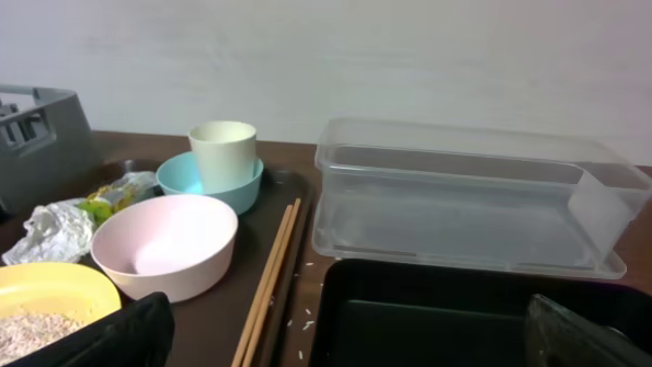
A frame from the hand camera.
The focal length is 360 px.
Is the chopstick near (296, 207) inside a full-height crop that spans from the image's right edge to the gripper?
no
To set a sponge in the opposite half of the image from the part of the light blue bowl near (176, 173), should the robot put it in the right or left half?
right
